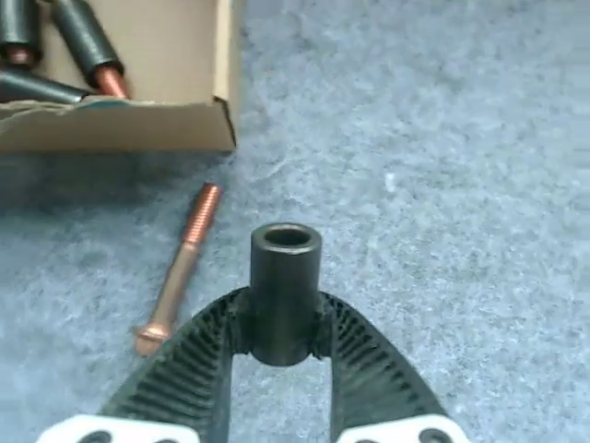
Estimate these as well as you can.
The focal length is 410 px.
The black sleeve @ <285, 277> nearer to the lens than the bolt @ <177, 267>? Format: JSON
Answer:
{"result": true}
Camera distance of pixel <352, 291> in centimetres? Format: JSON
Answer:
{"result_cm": 18.5}
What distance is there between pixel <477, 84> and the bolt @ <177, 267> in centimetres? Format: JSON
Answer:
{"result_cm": 16.7}
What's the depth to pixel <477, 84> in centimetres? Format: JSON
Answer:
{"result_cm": 20.6}
